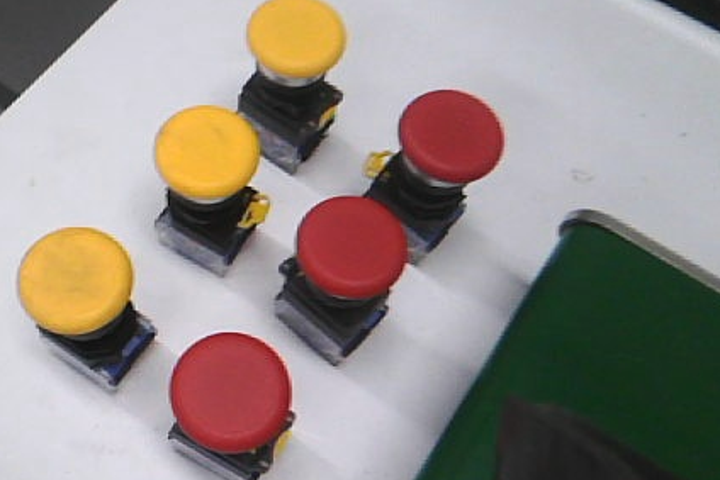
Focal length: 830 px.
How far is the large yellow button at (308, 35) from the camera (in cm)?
31.3
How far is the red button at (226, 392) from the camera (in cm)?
25.4
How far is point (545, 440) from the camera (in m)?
0.101
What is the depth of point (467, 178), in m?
0.295
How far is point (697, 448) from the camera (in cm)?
26.1
